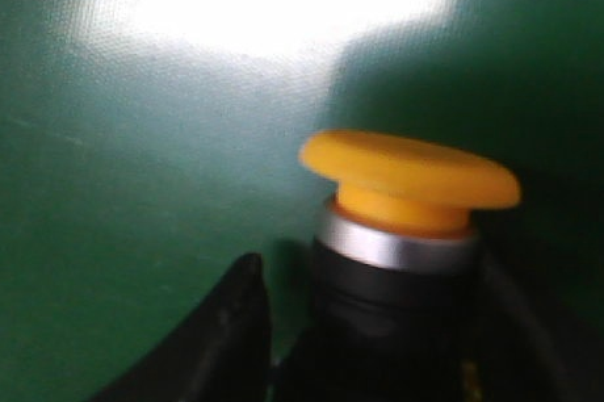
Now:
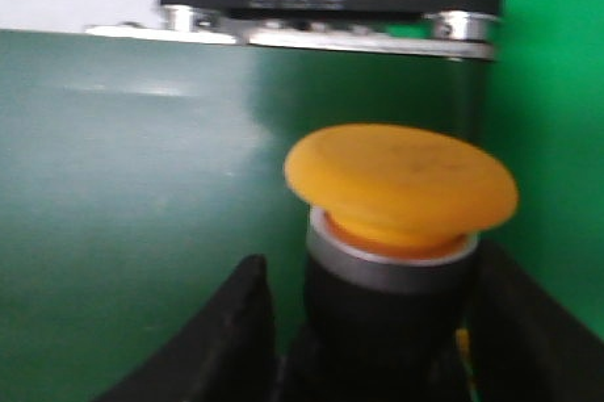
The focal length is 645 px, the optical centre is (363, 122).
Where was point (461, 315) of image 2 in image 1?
on the gripper
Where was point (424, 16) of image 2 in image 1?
out of view
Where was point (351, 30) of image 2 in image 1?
out of view
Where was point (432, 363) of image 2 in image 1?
on the gripper
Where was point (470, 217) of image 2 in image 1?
moved
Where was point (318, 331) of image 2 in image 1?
on the gripper
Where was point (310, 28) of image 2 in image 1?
out of view
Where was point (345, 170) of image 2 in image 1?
moved
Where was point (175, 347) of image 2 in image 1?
on the gripper
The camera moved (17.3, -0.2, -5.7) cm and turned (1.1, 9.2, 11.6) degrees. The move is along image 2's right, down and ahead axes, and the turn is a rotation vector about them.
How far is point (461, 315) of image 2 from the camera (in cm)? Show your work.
Match in image 1: it moves with the camera, so can't triangulate
Depth by eye ≈ 10.5 cm
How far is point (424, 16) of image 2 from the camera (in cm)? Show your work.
Match in image 1: out of view, so can't triangulate
Depth by eye ≈ 20.9 cm
